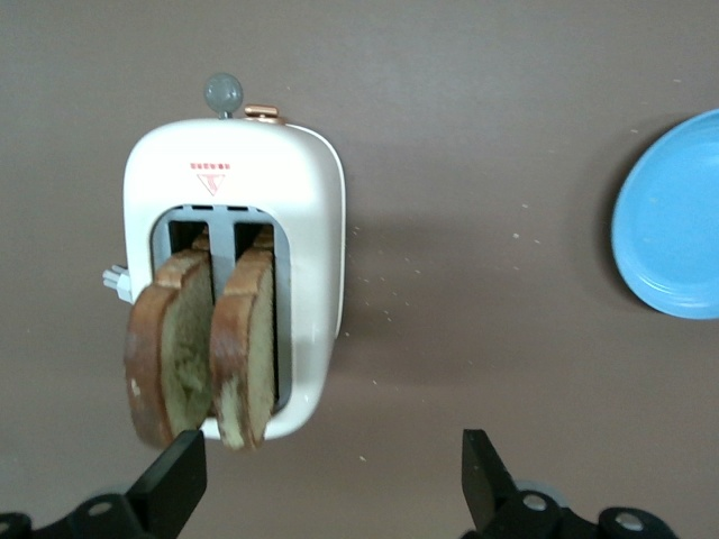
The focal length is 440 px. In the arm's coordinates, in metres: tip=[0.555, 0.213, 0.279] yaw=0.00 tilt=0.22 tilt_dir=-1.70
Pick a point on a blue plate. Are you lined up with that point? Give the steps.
Blue plate: at (673, 218)
Going straight down, the gripper lands at: (360, 251)
Offset right in the image ~ 0.303 m
Offset up in the image ~ 0.031 m
Image right, in the arm's axes = (cos(yaw), sin(yaw)) = (cos(0.00), sin(0.00)) = (1.000, 0.000)
Image up, in the arm's axes = (-sin(yaw), cos(yaw)) = (0.000, 1.000)
Move = offset right * image right + offset up * image up = 0.303 * (1.000, 0.000) + 0.031 * (0.000, 1.000) = (0.303, 0.031) m
Goal = tip + move = (0.555, 0.213) + (0.303, 0.031) = (0.858, 0.244) m
Length of the move = sqrt(0.303**2 + 0.031**2) = 0.305 m
Lined up (within 0.02 m)? 0.305 >= 0.02, so no
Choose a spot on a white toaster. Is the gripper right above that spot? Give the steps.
White toaster: at (229, 213)
Going straight down, the gripper lands at: (360, 251)
Offset right in the image ~ -0.075 m
Offset up in the image ~ 0.064 m
Image right, in the arm's axes = (cos(yaw), sin(yaw)) = (cos(0.00), sin(0.00)) = (1.000, 0.000)
Image up, in the arm's axes = (-sin(yaw), cos(yaw)) = (0.000, 1.000)
Move = offset right * image right + offset up * image up = -0.075 * (1.000, 0.000) + 0.064 * (0.000, 1.000) = (-0.075, 0.064) m
Goal = tip + move = (0.555, 0.213) + (-0.075, 0.064) = (0.480, 0.277) m
Length of the move = sqrt((-0.075)**2 + 0.064**2) = 0.099 m
Lined up (within 0.02 m)? 0.099 >= 0.02, so no
